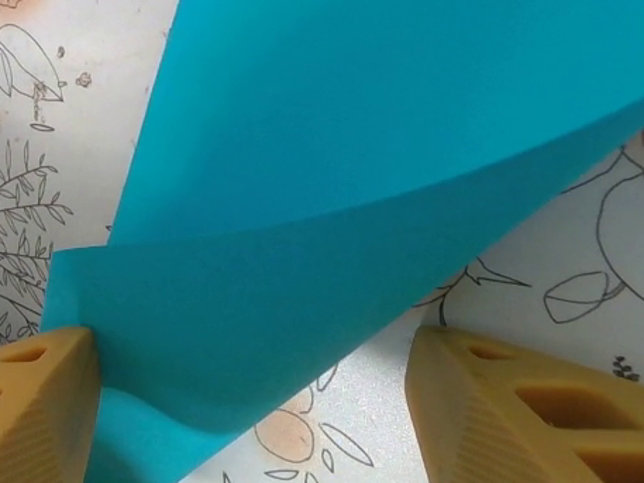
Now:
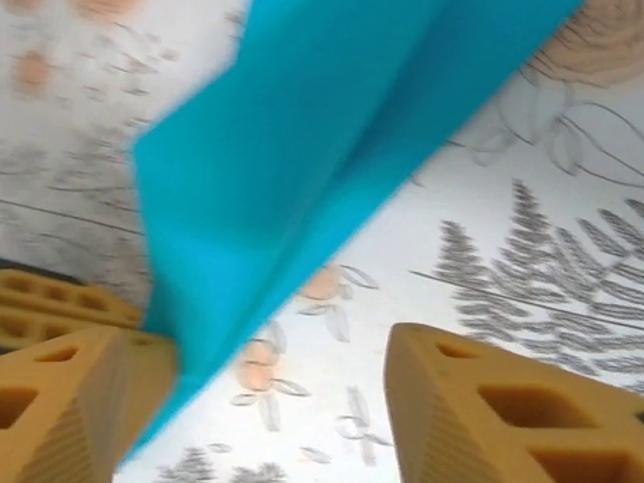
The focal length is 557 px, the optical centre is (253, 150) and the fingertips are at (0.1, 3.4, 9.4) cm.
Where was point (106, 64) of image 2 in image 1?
[0, 81]
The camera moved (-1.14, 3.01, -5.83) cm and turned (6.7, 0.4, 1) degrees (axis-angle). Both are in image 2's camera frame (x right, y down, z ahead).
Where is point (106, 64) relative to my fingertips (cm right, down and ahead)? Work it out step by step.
In image 1: (0, 81)
Lens distortion: small
Corrected for the turn = (0, 81) rotated by (-6.7, -0.4, -1) degrees = (-3, 151)
Parallax in x = -3 − 106 = -109 px
Pixels from centre = -3 − 253 = -256 px
Depth = (focal length × move right − pixels from centre × move ahead) / parallax = (557 × (-1.14) − (-256) × (-5.83)) / (-109) = (-634.98 − 1492.48) / (-109) = -2127.46 / (-109) = 19.5 cm
Right of the camera = (x − centre x) × depth / focal length = (106 − 253) × 19.5 / 557 = -5.1 cm
Down from the camera = (y − centre y) × depth / focal length = (64 − 150) × 19.5 / 557 = -3.0 cm
From the fingertips = (right, down, depth) − fingertips = (-5.1, -3.0, 19.5) − (0.1, 3.4, 9.4) = (-5.2, -6.4, 10.1) cm
Between the fingers? no
